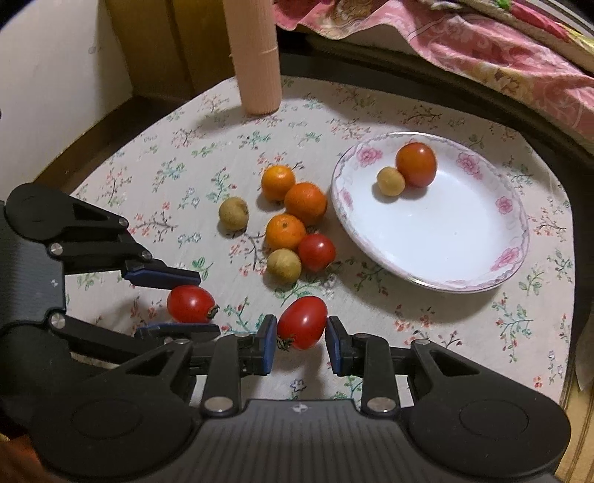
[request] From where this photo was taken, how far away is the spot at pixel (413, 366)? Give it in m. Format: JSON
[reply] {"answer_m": 0.087}
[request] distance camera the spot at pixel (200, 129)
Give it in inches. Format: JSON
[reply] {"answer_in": 13.3}
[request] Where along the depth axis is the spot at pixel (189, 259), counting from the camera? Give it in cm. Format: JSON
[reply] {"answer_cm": 22.9}
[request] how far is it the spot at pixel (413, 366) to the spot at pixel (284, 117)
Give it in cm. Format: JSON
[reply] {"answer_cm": 34.2}
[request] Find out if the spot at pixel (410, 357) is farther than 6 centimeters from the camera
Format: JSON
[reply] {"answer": true}
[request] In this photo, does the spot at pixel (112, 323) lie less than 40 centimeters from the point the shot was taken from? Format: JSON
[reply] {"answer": true}
